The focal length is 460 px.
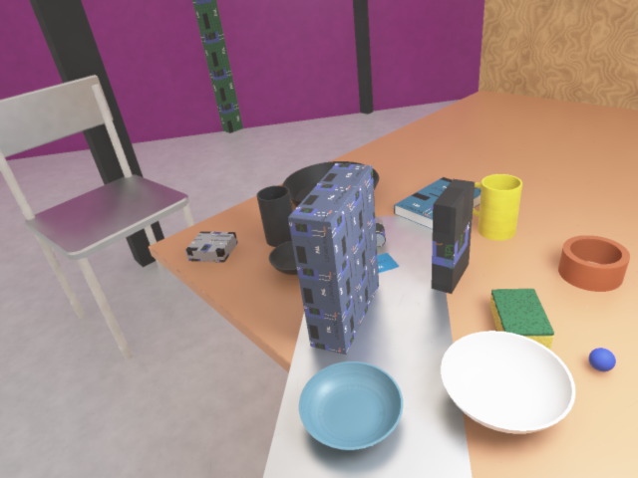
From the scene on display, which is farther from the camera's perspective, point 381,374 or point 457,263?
point 457,263

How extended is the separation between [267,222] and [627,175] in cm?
84.5

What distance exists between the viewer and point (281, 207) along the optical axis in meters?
0.931

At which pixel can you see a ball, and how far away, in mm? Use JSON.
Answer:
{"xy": [602, 359], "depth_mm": 603}

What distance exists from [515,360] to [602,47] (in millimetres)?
1236

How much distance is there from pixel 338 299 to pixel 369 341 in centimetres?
12.1

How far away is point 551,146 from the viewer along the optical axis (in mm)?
1248

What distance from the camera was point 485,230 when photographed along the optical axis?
2.982 ft

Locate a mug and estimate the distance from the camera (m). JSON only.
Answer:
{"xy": [498, 206], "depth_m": 0.866}

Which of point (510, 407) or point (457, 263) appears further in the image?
point (457, 263)

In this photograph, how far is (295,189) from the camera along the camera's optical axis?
1174 mm

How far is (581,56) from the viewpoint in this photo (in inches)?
57.24

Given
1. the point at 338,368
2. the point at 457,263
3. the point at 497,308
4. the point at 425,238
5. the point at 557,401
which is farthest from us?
the point at 425,238

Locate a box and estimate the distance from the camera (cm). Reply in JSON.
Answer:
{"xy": [211, 246], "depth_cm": 95.7}

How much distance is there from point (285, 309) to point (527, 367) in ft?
1.290

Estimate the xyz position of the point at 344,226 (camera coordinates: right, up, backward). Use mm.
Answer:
(35, 17, -618)

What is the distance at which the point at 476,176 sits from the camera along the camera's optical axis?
3.772ft

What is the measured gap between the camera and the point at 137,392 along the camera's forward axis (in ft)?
4.822

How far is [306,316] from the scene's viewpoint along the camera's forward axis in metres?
0.684

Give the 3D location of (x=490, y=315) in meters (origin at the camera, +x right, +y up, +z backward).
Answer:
(0.277, -0.123, -0.734)
